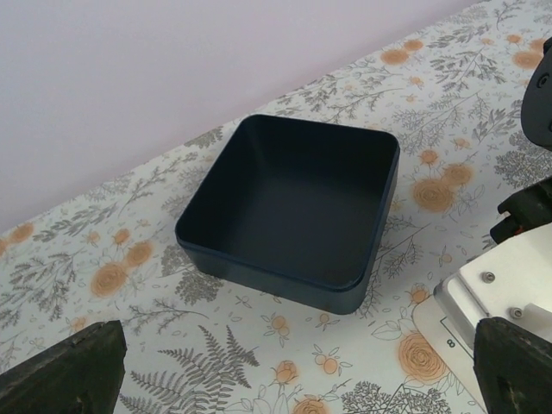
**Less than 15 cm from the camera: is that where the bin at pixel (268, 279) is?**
No.

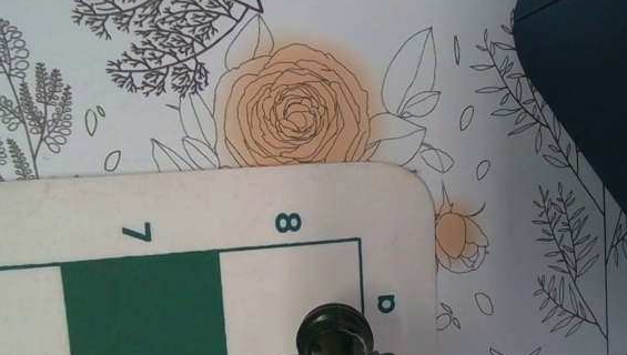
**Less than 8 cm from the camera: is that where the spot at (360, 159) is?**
No.

